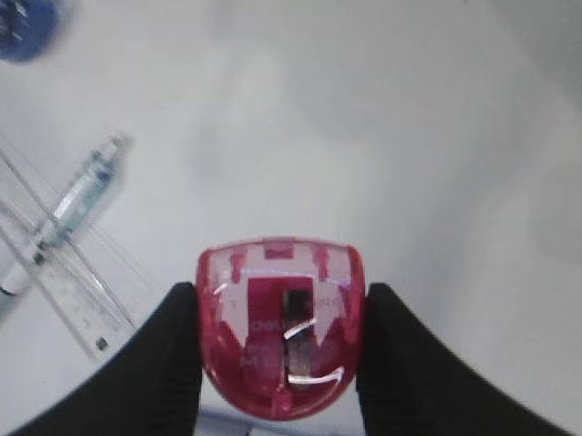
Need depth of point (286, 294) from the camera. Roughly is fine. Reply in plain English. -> Point (286, 294) appears at a camera distance of 11 centimeters.
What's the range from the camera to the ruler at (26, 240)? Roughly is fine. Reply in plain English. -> The distance between the lens and the ruler at (26, 240) is 26 centimeters.
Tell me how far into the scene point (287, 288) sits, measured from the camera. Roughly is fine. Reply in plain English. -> Point (287, 288) appears at a camera distance of 12 centimeters.
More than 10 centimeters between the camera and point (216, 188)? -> yes
